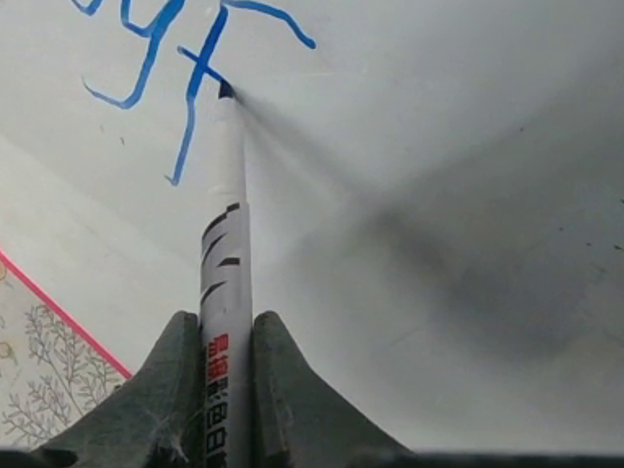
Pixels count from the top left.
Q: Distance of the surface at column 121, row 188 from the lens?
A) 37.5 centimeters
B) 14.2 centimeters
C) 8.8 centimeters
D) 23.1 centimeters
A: D
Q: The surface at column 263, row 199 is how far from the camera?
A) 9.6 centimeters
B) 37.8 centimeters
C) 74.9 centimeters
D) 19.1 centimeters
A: D
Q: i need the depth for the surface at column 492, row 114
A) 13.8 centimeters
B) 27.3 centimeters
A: A
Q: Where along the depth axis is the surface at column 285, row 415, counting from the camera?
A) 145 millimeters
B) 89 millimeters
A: B
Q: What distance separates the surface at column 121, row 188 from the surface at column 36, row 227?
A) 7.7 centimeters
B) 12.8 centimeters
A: A
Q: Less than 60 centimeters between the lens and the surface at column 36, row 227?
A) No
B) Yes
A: B
